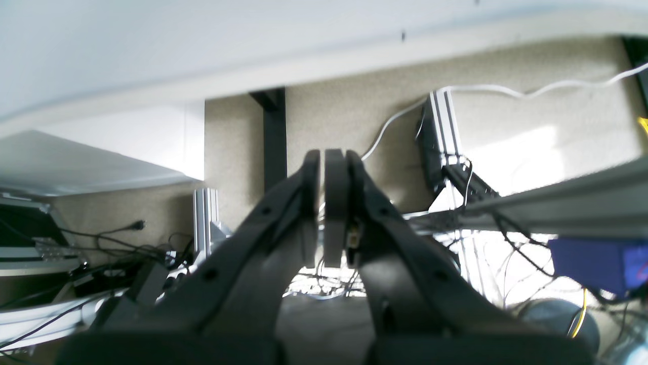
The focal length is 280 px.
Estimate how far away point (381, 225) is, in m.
0.081
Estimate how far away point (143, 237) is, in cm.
101.2
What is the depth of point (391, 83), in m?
0.923
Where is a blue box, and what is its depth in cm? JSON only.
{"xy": [597, 264], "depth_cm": 24.1}
